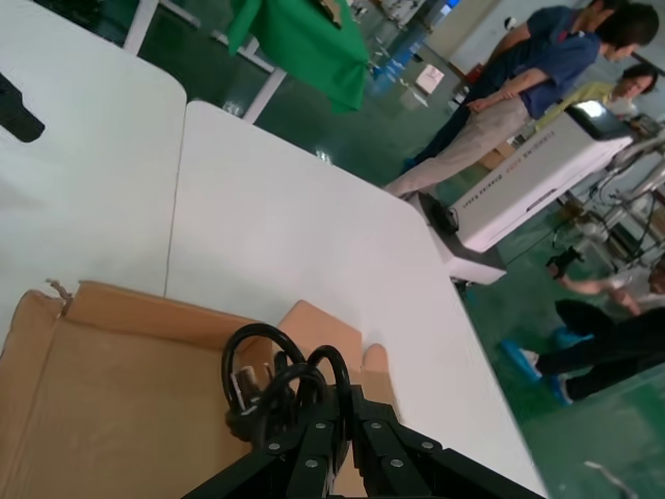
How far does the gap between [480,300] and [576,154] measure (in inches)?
39.59

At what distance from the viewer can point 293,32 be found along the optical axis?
143.8 cm

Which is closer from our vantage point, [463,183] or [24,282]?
[24,282]

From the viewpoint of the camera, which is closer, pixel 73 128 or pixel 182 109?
pixel 73 128

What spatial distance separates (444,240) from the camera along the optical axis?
2007mm

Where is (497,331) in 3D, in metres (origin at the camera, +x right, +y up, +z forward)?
(0.936, -0.457, 2.333)

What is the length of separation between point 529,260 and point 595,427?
1486 millimetres

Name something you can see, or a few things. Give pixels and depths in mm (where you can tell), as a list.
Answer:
- brown box floor (115,415): 322 mm
- cord (277,381)

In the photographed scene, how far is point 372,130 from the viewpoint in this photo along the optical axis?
3100mm

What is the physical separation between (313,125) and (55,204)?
2249 millimetres

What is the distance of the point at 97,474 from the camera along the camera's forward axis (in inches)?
11.51

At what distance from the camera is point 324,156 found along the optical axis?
2.365m

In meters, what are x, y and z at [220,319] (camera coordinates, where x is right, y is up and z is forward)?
(-0.105, -0.063, 0.377)

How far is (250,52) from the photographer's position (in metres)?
2.337

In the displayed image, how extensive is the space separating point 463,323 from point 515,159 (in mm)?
1583

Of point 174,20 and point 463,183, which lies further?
point 463,183

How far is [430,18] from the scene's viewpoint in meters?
4.625

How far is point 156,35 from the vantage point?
1951 millimetres
